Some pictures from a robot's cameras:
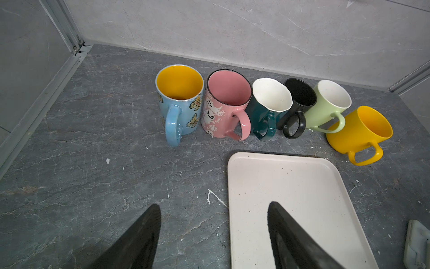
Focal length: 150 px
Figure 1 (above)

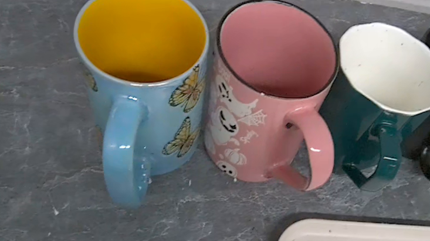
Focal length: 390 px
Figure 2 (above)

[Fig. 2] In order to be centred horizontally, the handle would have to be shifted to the right.
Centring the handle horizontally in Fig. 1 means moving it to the left.
